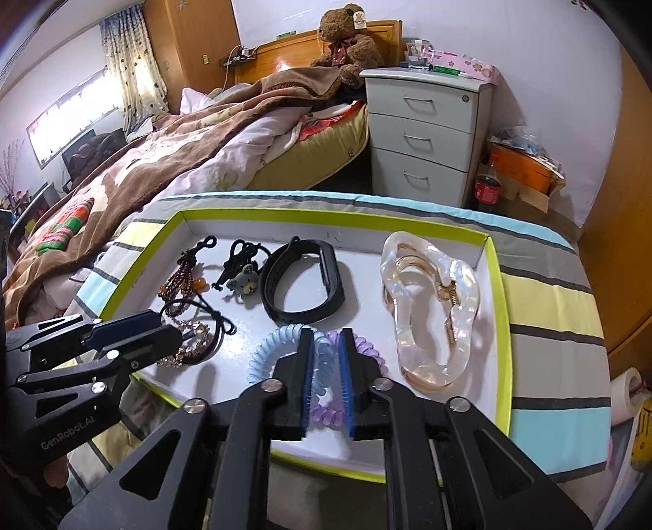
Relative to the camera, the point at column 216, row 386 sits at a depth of 13 centimeters.
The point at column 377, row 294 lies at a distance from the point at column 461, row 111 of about 72 centimeters.
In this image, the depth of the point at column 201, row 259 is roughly 21 centimeters.
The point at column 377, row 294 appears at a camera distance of 16 centimeters.
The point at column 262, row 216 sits 20 centimeters from the camera.
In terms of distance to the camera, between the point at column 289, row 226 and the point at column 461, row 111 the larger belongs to the point at column 461, row 111.
